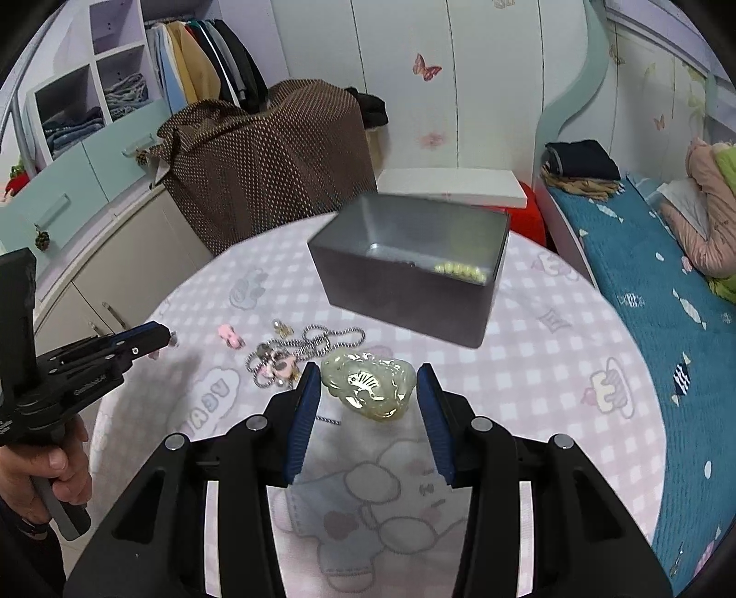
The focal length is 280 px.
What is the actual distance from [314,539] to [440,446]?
4.95 inches

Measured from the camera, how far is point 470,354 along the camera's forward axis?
20.1 cm

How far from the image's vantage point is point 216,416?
19.7 cm

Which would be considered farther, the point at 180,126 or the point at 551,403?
the point at 180,126

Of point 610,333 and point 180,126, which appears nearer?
point 610,333

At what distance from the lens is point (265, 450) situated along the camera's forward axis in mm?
68

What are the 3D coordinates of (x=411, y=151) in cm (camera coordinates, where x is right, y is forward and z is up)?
(20.4, 120.0, 69.6)

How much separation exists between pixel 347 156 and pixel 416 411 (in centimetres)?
82.2

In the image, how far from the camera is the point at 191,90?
2.147ft

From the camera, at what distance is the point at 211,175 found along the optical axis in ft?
2.16

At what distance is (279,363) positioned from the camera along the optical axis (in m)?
0.22

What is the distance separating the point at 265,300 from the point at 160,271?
2.270 feet

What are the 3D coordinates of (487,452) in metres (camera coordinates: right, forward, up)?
(0.031, 0.062, -0.040)

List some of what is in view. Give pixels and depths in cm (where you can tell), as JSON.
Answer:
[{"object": "pale green jade pendant", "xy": [368, 387], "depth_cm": 12.4}, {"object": "pearl earring", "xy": [283, 328], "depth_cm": 25.1}, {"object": "brown dotted cover", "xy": [276, 161], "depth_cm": 58.0}, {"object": "round table", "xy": [575, 368], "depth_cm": 16.9}, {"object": "bed", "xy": [644, 276]}, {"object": "open grey metal box", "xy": [410, 276], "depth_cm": 18.4}]

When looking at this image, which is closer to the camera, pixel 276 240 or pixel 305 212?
pixel 276 240

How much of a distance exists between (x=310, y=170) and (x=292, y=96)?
24.8cm

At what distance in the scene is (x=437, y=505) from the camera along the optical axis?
0.13 metres

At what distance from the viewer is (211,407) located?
20.3 cm
